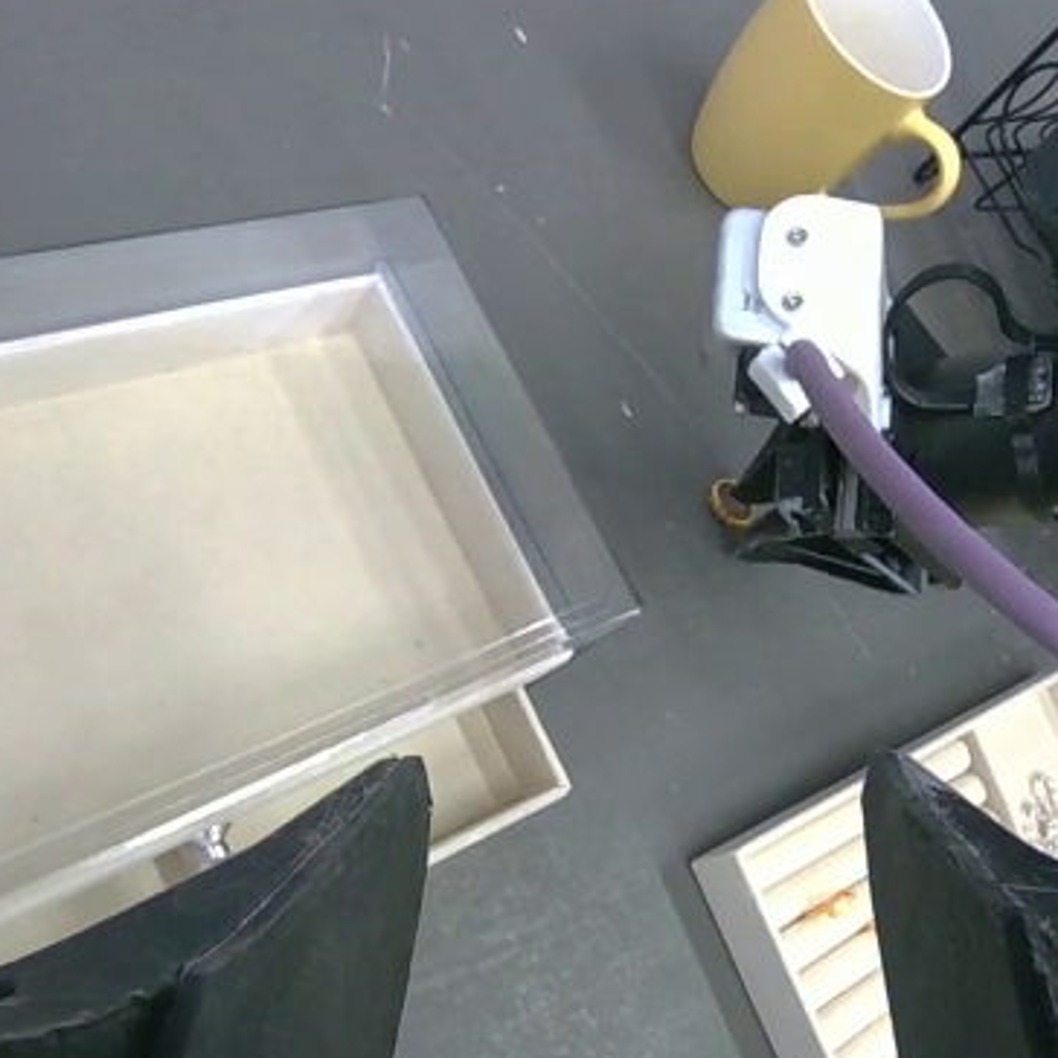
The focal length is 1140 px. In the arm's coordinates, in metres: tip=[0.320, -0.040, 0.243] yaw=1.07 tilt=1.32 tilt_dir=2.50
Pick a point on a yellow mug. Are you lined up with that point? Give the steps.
Yellow mug: pixel (829, 71)
Spot straight below the gripper: (283, 976)
Error right in the image ≈ 0.150 m
Error up in the image ≈ 0.352 m
Image right, in the arm's axes = (cos(yaw), sin(yaw)) = (cos(1.07), sin(1.07)) = (0.480, 0.877)
Image up, in the arm's axes = (-sin(yaw), cos(yaw)) = (-0.877, 0.480)
Move = error right · image right + error up · image up = 0.150 · (0.480, 0.877) + 0.352 · (-0.877, 0.480) = (-0.237, 0.301) m
Goal = tip + move = (0.320, -0.040) + (-0.237, 0.301) = (0.083, 0.261) m
Length of the move = √((-0.237)² + 0.301²) = 0.383 m
Lined up (within 0.02 m)? 0.383 ≥ 0.02, so no
